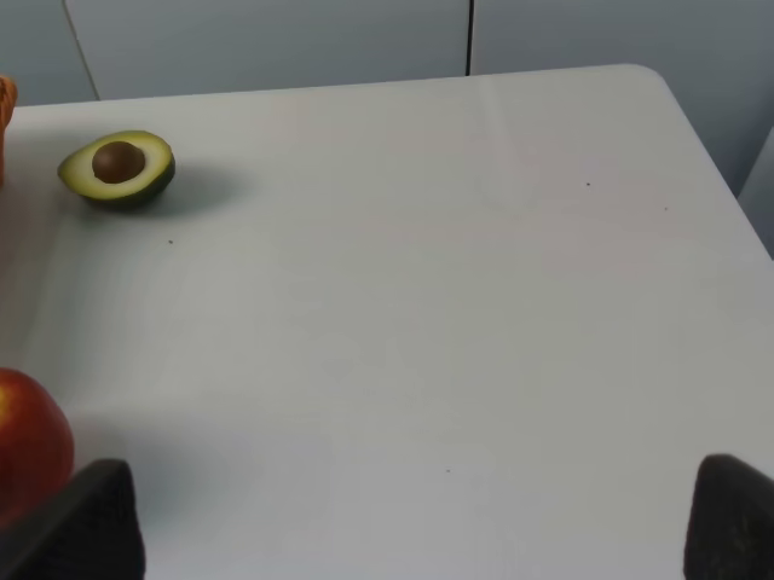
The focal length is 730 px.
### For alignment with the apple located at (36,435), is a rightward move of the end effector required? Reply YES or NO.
NO

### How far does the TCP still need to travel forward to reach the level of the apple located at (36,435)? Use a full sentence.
The approach depth from the fingertips to the apple located at (36,435) is about 213 mm.

